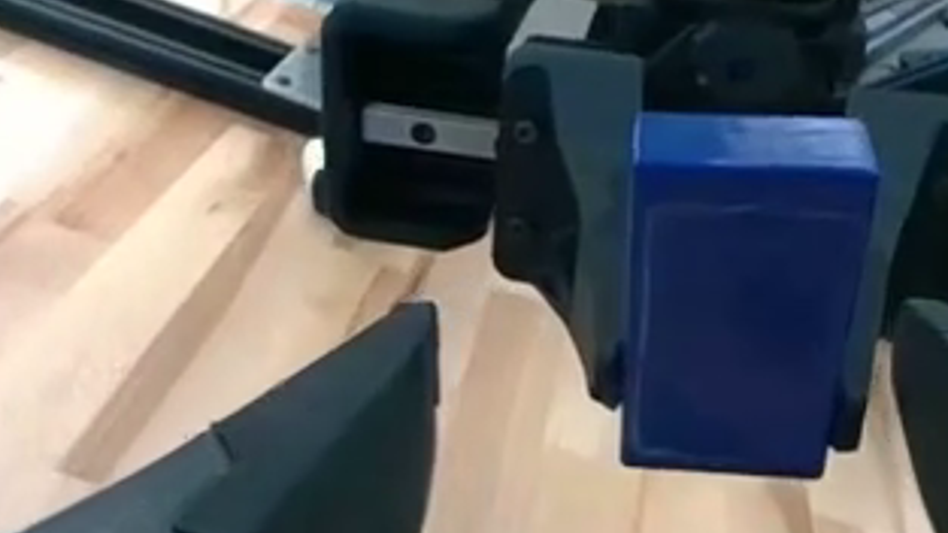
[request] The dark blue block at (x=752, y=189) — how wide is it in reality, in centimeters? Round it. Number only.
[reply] 3
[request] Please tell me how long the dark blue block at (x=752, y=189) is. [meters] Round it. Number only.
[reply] 0.06
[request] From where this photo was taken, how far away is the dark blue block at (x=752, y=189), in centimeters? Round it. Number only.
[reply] 14
